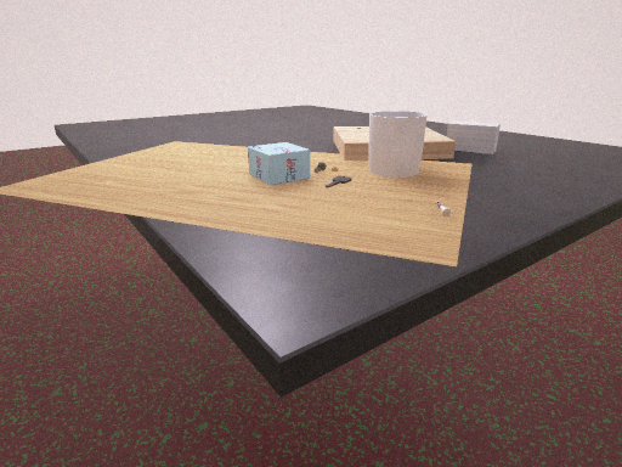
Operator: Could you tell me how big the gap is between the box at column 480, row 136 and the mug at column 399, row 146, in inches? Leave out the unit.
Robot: 5.3
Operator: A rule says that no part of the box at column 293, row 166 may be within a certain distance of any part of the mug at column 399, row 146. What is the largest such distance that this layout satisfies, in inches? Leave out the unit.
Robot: 3.7
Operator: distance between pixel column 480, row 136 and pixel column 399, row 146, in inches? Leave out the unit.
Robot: 9.7
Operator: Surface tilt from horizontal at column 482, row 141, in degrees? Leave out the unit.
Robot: 90
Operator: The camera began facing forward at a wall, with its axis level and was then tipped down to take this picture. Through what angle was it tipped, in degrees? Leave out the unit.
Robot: 23
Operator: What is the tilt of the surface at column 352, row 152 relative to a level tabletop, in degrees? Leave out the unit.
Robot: 90
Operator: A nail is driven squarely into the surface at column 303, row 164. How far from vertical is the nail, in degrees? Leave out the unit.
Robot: 90
